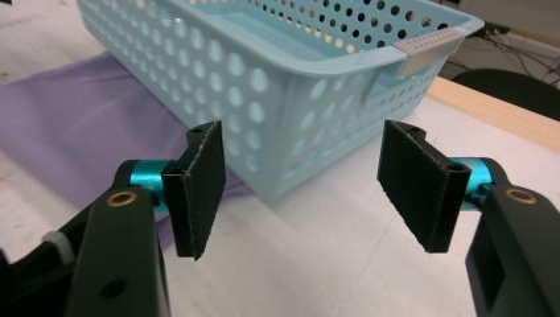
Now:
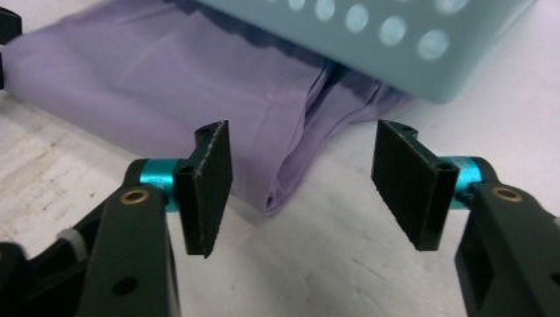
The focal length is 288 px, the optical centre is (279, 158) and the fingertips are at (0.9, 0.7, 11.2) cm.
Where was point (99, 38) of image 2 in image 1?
[62, 96]
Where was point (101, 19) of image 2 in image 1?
[68, 77]
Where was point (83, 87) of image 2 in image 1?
[35, 138]
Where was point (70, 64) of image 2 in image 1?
[31, 115]
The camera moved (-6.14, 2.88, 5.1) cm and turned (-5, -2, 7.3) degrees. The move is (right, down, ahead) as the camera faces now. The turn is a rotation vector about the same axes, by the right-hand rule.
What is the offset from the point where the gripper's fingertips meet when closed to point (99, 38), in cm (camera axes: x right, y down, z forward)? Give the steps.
Match in image 1: (62, 96)
Lens distortion: small
Without the rotation = (62, 96) rotated by (5, 2, -7.3) degrees = (66, 99)
Parallax in y = 99 - 38 = 61 px
Pixels from centre = 99 - 158 = -59 px
Depth = (focal length · move down - pixels from centre · move ahead) / parallax = (288 · 2.88 - (-59) · 5.1) / 61 = (829.44 - (-300.9)) / 61 = 1130.34 / 61 = 18.5 cm
Right of the camera = (x - centre x) · depth / focal length = (99 - 279) · 18.5 / 288 = -11.6 cm
Down from the camera = (y - centre y) · depth / focal length = (38 - 158) · 18.5 / 288 = -7.7 cm
Offset = (right, down, depth) - fingertips = (-11.6, -7.7, 18.5) - (0.9, 0.7, 11.2) = (-12.5, -8.4, 7.3) cm
Would the fingertips close on that exact spot? no
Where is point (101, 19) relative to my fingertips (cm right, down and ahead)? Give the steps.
Match in image 1: (68, 77)
Lens distortion: small
Without the rotation = (68, 77) rotated by (5, 2, -7.3) degrees = (68, 79)
Parallax in y = 79 - 19 = 60 px
Pixels from centre = 79 - 158 = -79 px
Depth = (focal length · move down - pixels from centre · move ahead) / parallax = (288 · 2.88 - (-79) · 5.1) / 60 = (829.44 - (-402.9)) / 60 = 1232.34 / 60 = 20.5 cm
Right of the camera ≈ -12.9 cm
Down from the camera ≈ -10.0 cm
Offset = (right, down, depth) - fingertips = (-12.9, -10.0, 20.5) - (0.9, 0.7, 11.2) = (-13.8, -10.7, 9.3) cm
Would the fingertips close on that exact spot? no
